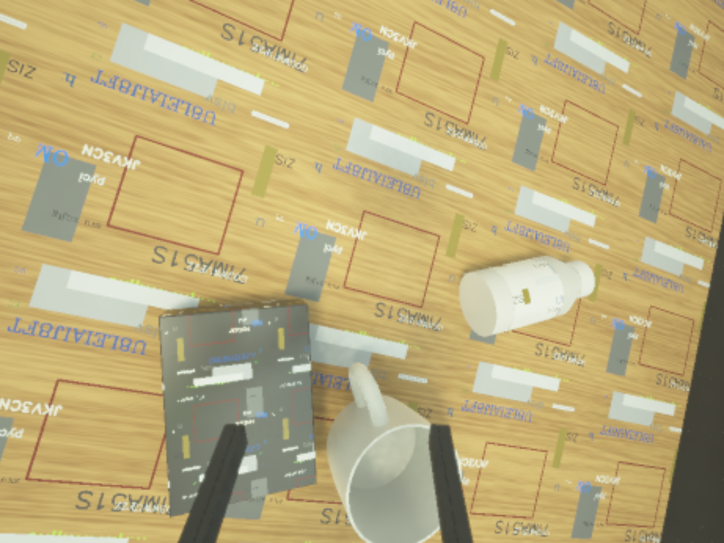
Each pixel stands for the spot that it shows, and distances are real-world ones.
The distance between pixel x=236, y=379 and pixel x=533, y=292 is 20.5 cm.
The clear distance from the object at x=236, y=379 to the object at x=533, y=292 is 12.4 cm.
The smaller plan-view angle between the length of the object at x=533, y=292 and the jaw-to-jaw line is 11 deg.
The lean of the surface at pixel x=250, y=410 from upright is 90 deg.
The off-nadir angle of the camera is 17 deg.
